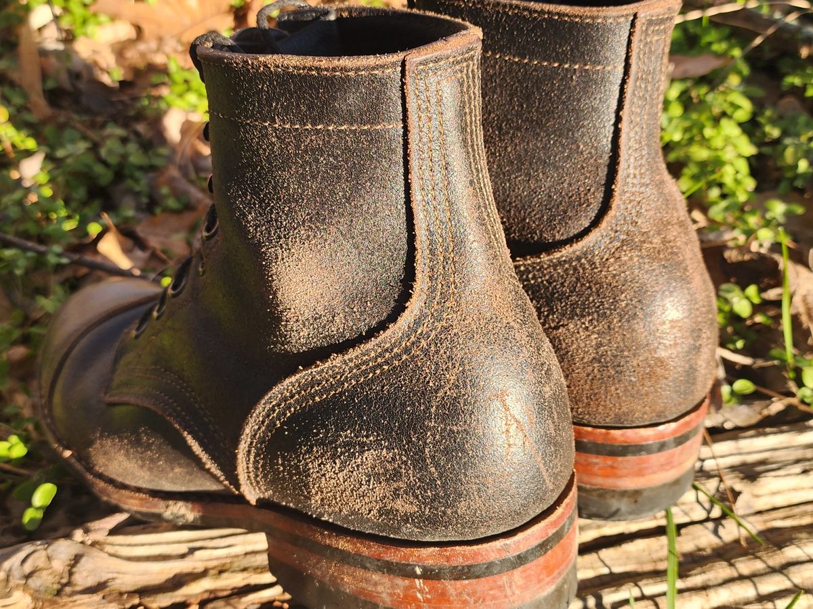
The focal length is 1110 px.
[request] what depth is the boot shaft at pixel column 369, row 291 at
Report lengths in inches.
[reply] About 13.8 in.
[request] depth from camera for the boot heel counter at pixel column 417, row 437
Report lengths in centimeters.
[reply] I'd say 34.9 cm.
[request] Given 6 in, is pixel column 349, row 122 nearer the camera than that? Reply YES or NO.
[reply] NO
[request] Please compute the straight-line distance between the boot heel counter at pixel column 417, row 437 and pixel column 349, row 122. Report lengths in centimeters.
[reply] approx 10.0 cm
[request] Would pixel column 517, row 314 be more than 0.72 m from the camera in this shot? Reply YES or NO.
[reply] NO
